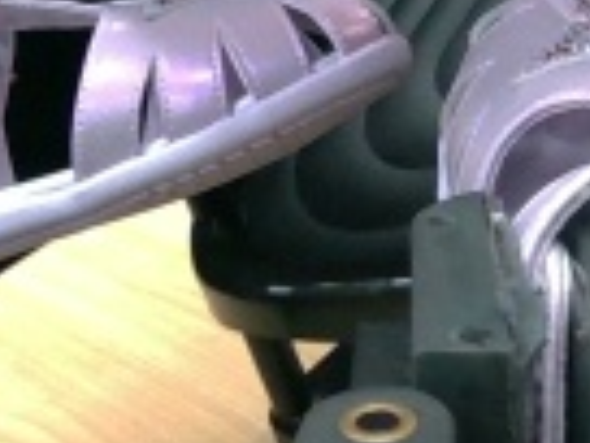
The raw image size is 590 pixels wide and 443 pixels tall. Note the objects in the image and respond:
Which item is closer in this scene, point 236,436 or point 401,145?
point 401,145

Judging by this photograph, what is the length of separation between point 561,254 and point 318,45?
0.17 metres

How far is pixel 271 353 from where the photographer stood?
36.0 centimetres

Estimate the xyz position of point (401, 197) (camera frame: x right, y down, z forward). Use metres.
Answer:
(0.033, -0.007, 0.289)

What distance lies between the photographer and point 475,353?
0.247ft

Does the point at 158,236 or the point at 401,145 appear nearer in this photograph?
the point at 401,145

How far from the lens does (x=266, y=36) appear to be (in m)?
0.24

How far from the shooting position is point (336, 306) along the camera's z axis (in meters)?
0.27

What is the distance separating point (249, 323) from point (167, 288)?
223 mm

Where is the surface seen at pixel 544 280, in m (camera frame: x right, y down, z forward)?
(0.025, 0.006, 0.091)

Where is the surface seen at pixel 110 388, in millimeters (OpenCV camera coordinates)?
(-83, 77, 453)

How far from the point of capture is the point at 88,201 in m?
0.24

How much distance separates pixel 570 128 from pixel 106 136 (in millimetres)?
140

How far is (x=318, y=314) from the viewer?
27.6cm

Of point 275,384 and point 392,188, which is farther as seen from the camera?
point 275,384

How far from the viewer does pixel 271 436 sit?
0.39 metres

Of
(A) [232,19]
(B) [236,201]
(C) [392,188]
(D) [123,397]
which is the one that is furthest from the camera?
(D) [123,397]

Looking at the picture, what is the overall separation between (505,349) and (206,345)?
388mm

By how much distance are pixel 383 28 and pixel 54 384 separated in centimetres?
28.4

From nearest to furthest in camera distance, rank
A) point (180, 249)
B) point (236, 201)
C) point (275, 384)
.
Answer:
point (236, 201), point (275, 384), point (180, 249)

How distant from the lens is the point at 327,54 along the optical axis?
24.9 centimetres

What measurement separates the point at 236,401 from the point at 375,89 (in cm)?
20.0

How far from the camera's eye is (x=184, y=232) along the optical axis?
0.55 meters
